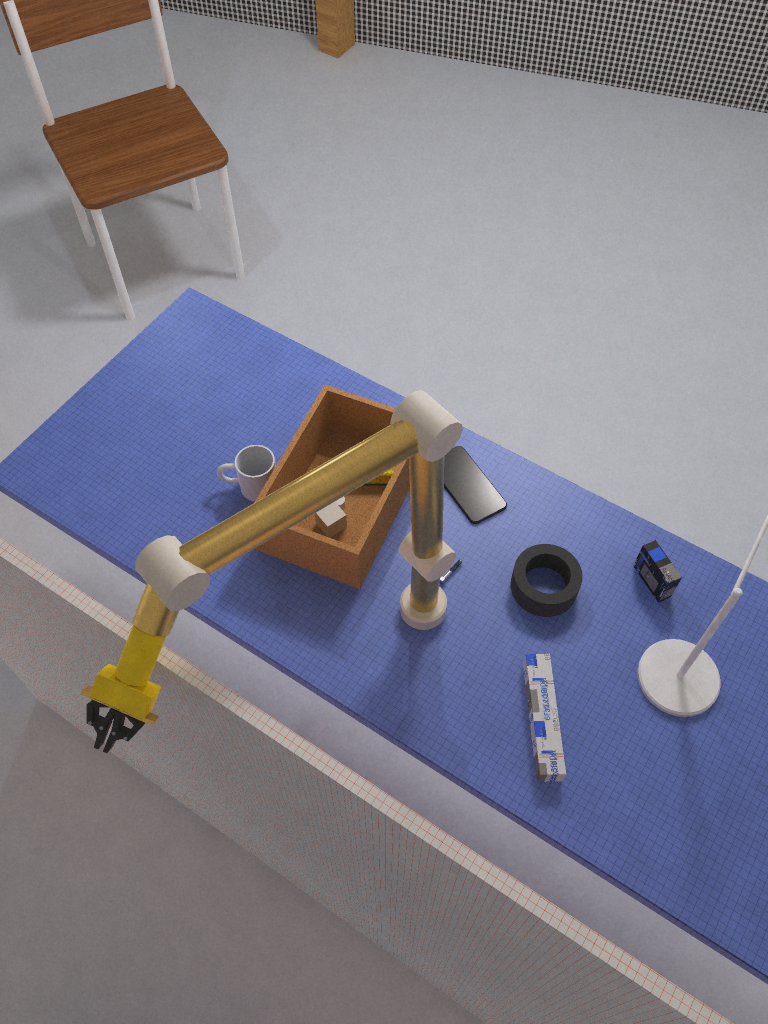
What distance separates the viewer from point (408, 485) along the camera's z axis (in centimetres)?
168.2

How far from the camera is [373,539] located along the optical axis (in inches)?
61.37

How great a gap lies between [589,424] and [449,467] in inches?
44.15

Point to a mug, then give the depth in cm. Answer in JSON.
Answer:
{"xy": [250, 465], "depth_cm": 170.1}

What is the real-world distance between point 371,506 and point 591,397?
4.295ft

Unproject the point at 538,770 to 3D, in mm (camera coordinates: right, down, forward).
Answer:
(233, 389, 1400)

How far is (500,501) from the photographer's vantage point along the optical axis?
1.68 m

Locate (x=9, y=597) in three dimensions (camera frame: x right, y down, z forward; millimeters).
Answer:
(-564, 129, 1401)

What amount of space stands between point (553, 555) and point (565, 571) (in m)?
0.04

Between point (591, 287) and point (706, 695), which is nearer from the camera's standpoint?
point (706, 695)

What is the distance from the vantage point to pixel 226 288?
3.02 meters

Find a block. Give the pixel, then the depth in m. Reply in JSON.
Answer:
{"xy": [331, 519], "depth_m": 1.619}

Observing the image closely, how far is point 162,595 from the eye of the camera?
41.06 inches

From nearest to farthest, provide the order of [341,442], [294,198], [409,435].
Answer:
[409,435]
[341,442]
[294,198]

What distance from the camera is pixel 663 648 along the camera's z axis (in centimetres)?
152.0

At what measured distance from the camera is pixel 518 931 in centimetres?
107.7

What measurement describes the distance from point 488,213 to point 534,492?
180.8cm

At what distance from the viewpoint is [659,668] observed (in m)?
1.50

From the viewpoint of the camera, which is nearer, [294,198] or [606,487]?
[606,487]
